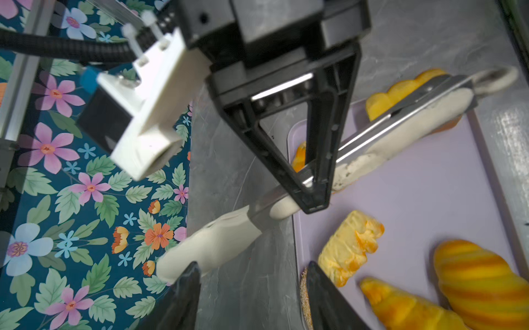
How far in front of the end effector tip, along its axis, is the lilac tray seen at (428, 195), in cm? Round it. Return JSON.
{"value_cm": 15}

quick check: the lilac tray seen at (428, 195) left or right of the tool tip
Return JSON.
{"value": "right"}

